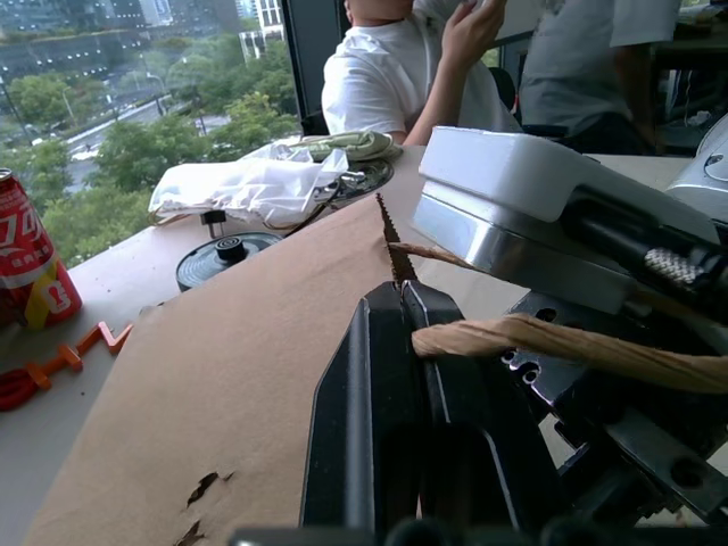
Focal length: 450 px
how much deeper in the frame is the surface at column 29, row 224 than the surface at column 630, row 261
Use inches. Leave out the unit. 12.7
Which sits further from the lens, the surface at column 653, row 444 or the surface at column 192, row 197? surface at column 192, row 197
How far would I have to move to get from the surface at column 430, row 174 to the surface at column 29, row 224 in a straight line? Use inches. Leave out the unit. 17.4
